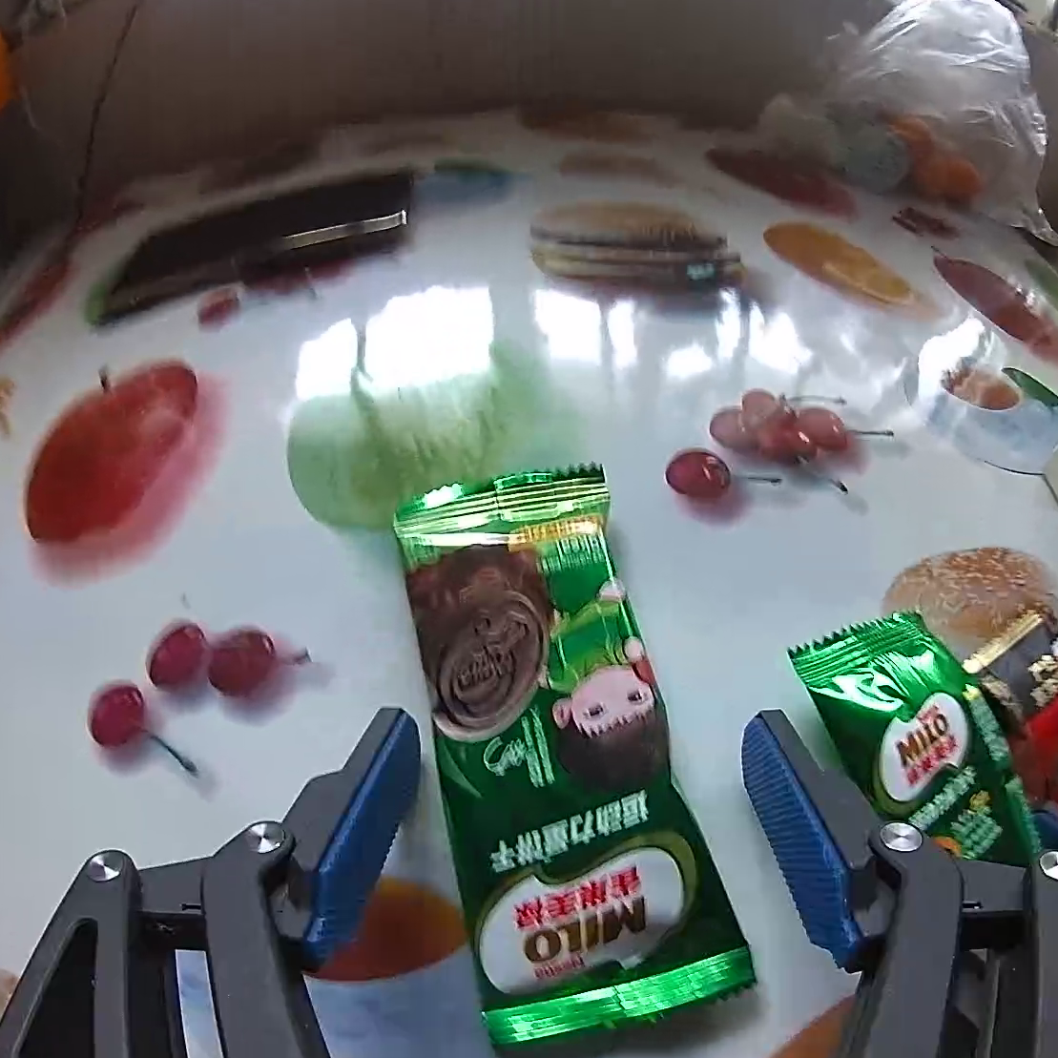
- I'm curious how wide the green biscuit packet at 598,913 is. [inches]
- 1.8 in.
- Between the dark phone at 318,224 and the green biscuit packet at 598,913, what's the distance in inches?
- 11.0 in.
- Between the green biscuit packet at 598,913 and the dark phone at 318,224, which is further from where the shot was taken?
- The dark phone.
